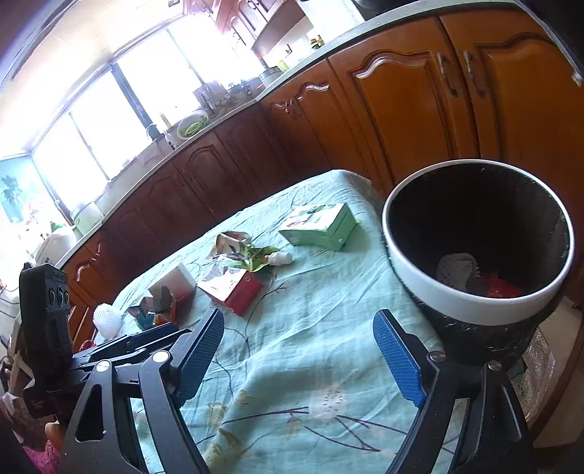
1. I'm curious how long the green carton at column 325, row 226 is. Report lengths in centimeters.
~9.2 centimeters
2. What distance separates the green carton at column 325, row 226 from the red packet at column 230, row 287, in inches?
~5.0 inches
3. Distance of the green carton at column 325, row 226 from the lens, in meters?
~0.232 meters
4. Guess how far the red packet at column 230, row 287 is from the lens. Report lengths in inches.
~9.7 inches
